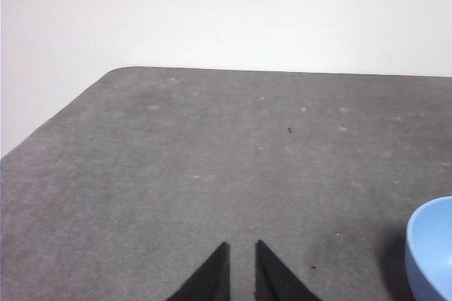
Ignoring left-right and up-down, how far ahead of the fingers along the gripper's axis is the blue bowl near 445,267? 4.5 inches.
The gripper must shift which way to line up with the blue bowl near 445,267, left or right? Right.
